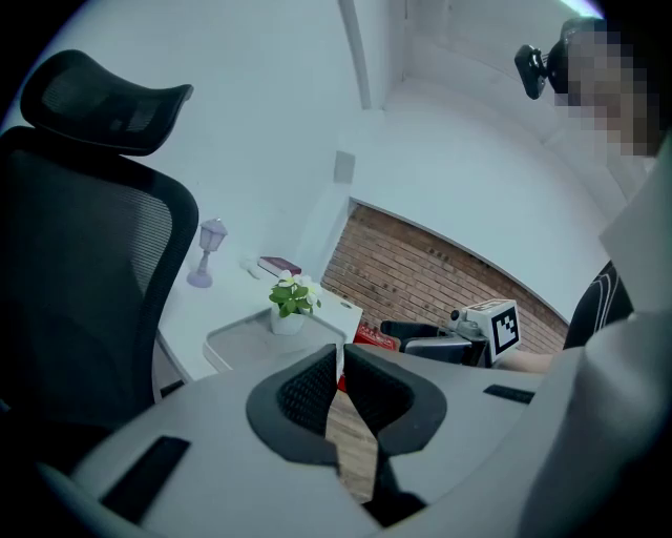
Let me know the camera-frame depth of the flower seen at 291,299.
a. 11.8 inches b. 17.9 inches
a.
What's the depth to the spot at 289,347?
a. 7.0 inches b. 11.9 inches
b.
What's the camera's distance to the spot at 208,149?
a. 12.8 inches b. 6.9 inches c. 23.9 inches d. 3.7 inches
a.
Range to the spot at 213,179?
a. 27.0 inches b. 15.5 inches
b.
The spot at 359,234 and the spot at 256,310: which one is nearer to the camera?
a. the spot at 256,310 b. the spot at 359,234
a.
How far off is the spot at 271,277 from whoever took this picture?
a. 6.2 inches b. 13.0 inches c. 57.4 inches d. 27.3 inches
d.
